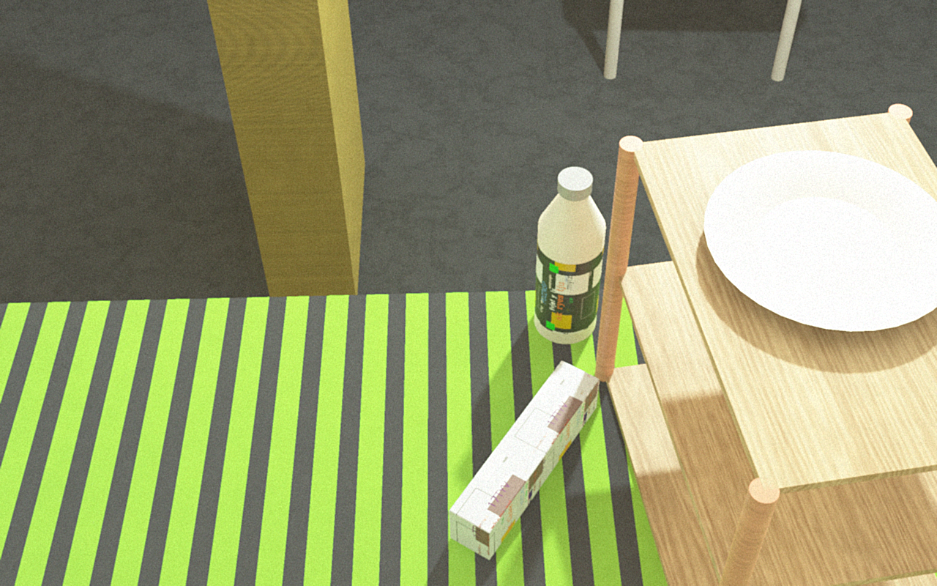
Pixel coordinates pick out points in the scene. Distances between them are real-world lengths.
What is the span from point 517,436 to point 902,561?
1.096ft

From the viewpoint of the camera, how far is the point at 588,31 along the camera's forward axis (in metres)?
2.802

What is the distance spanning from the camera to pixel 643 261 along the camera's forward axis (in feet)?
7.559

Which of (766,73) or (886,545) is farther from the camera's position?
(766,73)

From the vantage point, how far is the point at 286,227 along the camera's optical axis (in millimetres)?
2075

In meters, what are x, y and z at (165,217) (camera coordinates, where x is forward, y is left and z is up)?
(2.405, 0.621, 0.155)

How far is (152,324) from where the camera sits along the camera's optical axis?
117.1 cm

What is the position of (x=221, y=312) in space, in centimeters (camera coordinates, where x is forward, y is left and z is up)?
(118.0, 24.8, -1.9)

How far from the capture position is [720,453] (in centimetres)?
88.4

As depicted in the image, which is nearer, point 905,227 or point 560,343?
point 905,227

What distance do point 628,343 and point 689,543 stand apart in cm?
22.6

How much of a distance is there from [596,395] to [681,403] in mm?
169

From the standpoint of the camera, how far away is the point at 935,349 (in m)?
0.767

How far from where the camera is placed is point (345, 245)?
2.112 metres

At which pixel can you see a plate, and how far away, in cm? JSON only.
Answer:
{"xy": [827, 239], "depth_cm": 82.8}

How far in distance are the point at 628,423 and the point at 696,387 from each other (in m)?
0.160

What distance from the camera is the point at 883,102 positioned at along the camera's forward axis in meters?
2.615

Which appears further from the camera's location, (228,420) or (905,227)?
(228,420)
